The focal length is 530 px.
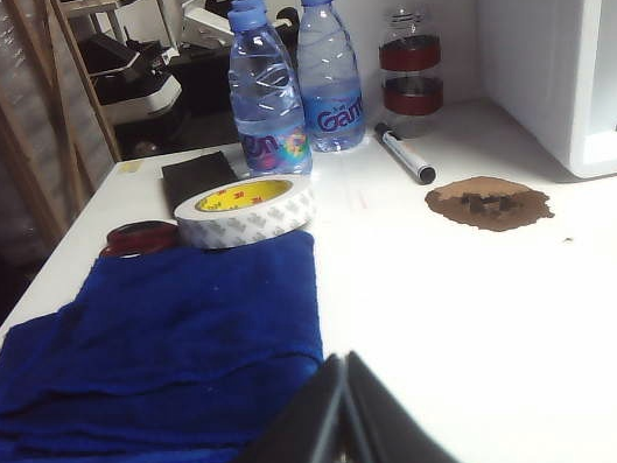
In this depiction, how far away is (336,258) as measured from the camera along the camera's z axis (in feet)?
1.37

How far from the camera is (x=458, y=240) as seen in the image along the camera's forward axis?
404 millimetres

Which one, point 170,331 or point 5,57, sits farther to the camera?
point 5,57

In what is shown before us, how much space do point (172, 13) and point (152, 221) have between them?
137.00 inches

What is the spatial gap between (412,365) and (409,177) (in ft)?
0.80

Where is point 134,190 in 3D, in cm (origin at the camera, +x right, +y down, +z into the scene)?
(-19.6, -4.6, 61.5)

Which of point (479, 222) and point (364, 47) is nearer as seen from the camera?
point (479, 222)

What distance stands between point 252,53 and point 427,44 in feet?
0.63

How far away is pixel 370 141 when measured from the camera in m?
0.61

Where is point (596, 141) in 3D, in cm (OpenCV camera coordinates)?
(25.2, -7.9, 45.2)

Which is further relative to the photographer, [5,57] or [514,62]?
[5,57]

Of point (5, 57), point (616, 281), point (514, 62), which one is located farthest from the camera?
point (5, 57)

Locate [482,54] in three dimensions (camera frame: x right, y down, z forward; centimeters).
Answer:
(20.6, -21.0, 61.9)

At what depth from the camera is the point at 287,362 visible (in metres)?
0.31

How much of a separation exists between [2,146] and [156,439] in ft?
5.44

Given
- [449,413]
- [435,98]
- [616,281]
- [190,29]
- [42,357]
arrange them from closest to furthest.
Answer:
[449,413], [616,281], [42,357], [435,98], [190,29]

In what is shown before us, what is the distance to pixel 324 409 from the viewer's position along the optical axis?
79mm

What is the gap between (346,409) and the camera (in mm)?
80

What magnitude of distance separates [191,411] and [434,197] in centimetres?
27.9

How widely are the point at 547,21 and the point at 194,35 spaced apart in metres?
3.38

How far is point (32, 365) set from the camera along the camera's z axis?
1.190 ft

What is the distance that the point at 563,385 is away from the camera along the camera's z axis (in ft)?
0.91

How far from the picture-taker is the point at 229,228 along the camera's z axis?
0.42m
